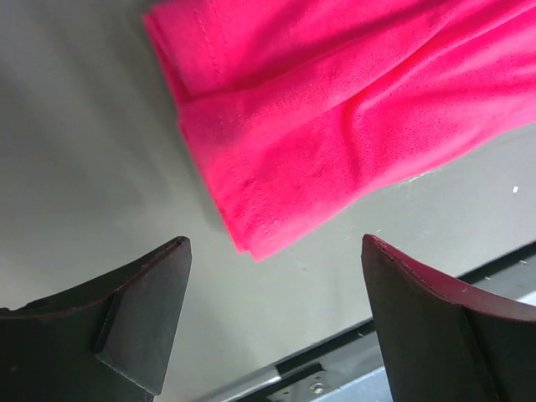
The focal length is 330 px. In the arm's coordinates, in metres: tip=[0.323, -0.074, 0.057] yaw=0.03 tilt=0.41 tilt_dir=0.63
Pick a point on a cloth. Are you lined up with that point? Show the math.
Cloth: at (316, 104)
Where the gripper would land: (261, 218)
Gap right in the image ≈ 0.026 m
Gap up in the image ≈ 0.055 m
Image right, in the arm's axes = (cos(yaw), sin(yaw)) = (cos(0.03), sin(0.03)) = (1.000, 0.030)
Image up, in the arm's axes = (-sin(yaw), cos(yaw)) = (-0.030, 1.000)
Move = gap right × image right + gap up × image up = 0.026 × (1.000, 0.030) + 0.055 × (-0.030, 1.000) = (0.024, 0.056) m
Goal = tip + move = (0.323, -0.074) + (0.024, 0.056) = (0.347, -0.018) m
Length of the move = √(0.024² + 0.056²) = 0.061 m
Lined up (within 0.02 m)? 0.061 ≥ 0.02, so no
